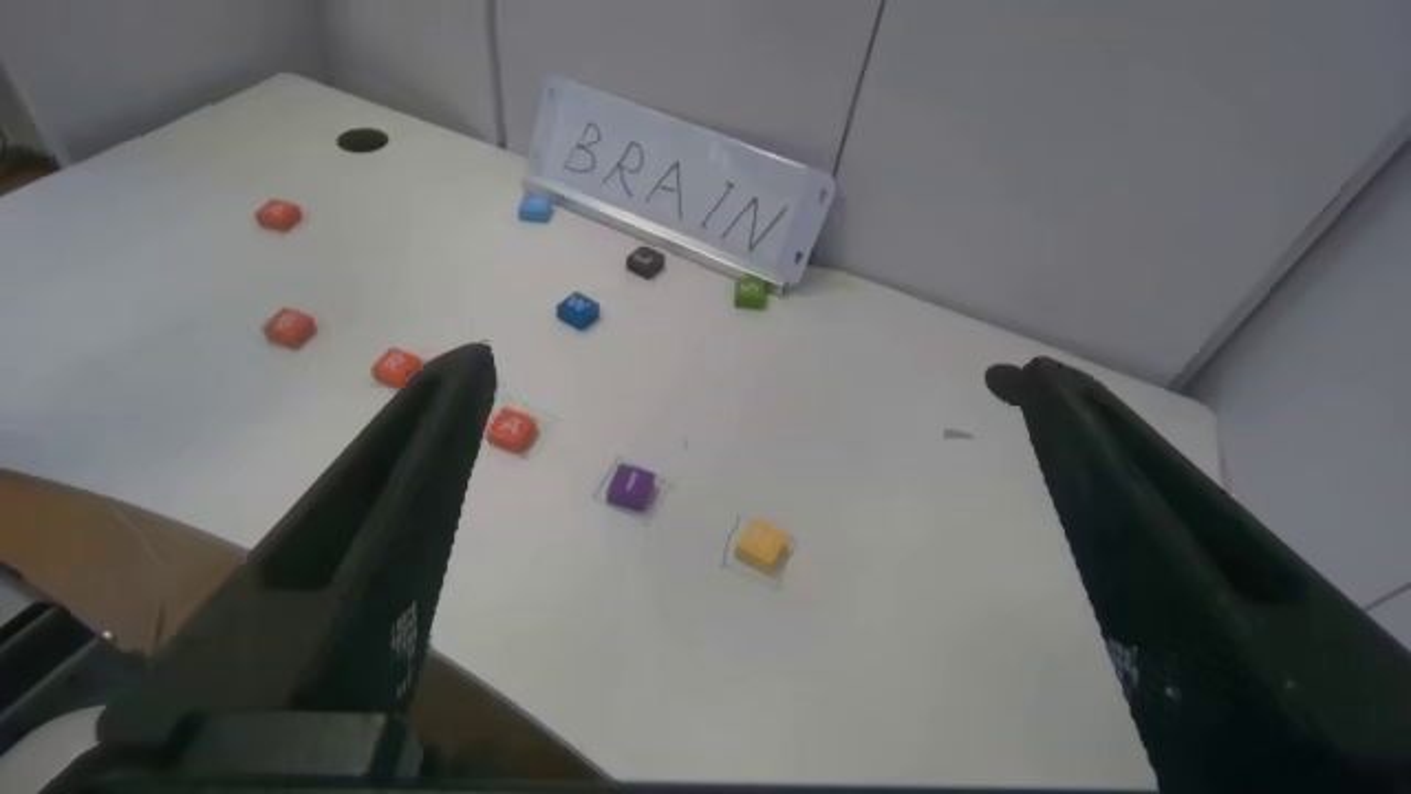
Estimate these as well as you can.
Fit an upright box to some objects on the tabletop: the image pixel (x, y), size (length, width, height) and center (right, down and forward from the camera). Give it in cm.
- purple cube: [629, 488], [3.3, 3.1, 1.7], [-5.7, 7.4, 56.4] cm

